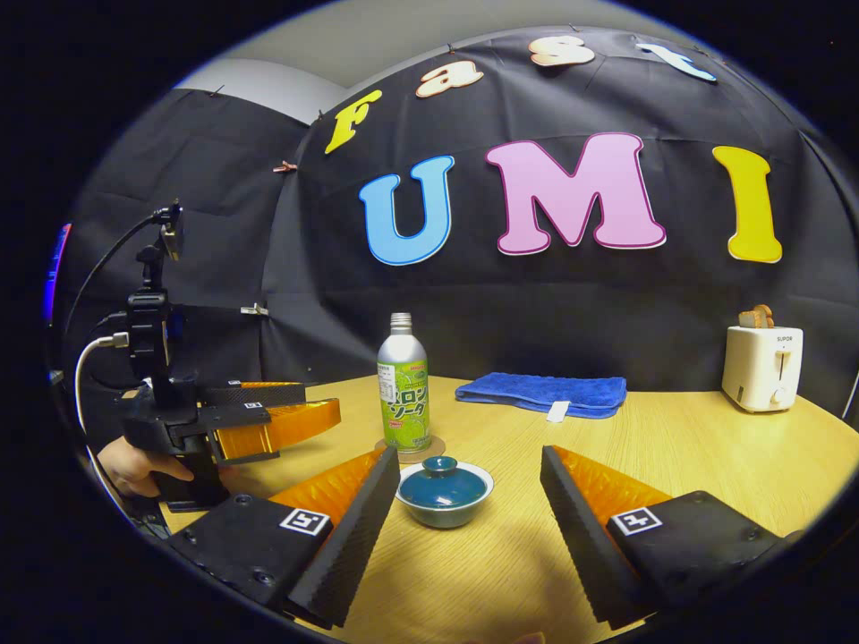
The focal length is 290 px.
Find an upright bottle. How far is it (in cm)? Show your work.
Location: (403, 385)
Edges: (378, 384), (428, 382)
Span in pixels = sqrt((428 - 378)**2 + (384 - 382)**2) = 50 px
Real span ~ 6.5 cm
Distance = focal length * real span / span in pixels = 290 * 6.5 / 50 = 37.7 cm
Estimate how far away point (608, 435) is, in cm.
38.2
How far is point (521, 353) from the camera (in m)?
0.726
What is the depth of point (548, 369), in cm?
70.0
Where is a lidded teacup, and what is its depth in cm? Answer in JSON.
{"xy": [444, 491], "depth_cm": 18.5}
